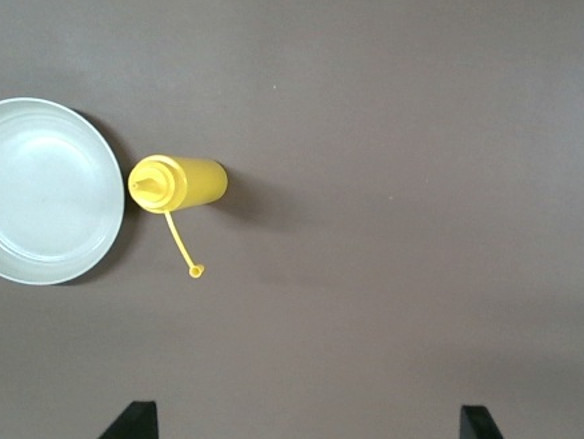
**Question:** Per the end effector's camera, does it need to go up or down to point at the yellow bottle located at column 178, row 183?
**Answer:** Camera frame says up.

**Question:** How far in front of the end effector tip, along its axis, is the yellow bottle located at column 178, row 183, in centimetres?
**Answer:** 28.8cm in the pointing direction.

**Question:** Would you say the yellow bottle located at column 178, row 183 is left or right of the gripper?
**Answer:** Hmm, left.

